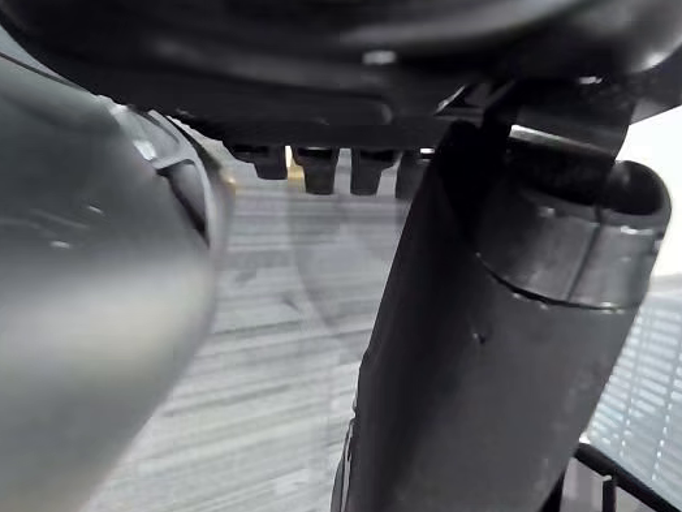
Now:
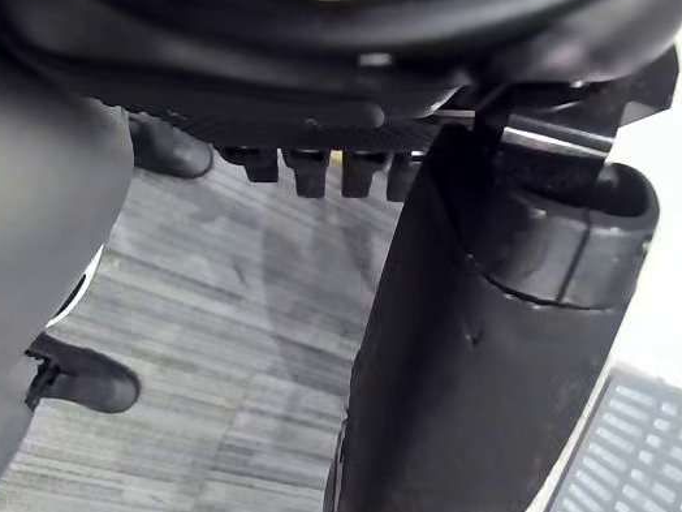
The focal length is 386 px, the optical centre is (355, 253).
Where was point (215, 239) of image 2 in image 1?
[271, 279]
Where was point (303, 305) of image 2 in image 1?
[356, 297]
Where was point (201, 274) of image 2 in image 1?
[272, 310]
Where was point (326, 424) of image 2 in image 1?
hidden
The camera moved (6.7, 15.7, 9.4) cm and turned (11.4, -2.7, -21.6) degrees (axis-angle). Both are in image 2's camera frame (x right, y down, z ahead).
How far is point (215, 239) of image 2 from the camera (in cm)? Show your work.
Match in image 1: (271, 279)
Lens distortion: small
Corrected for the turn = (271, 279) rotated by (-11.4, 2.7, 21.6) degrees = (269, 325)
Disparity in y = 325 - 239 = 86 px
Pixels from centre = 325 - 253 = 72 px
Depth = (focal length * move down - pixels from centre * move ahead) / disparity = (386 * 15.7 - 72 * 9.4) / 86 = (6060.2 - 676.8) / 86 = 5383.4 / 86 = 62.6 cm
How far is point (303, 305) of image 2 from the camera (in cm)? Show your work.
Match in image 1: (356, 297)
Lens distortion: small
Corrected for the turn = (356, 297) rotated by (-11.4, 2.7, 21.6) degrees = (343, 376)
Disparity in y = 376 - 305 = 71 px
Pixels from centre = 376 - 253 = 123 px
Depth = (focal length * move down - pixels from centre * move ahead) / disparity = (386 * 15.7 - 123 * 9.4) / 71 = (6060.2 - 1156.2) / 71 = 4904 / 71 = 69.1 cm
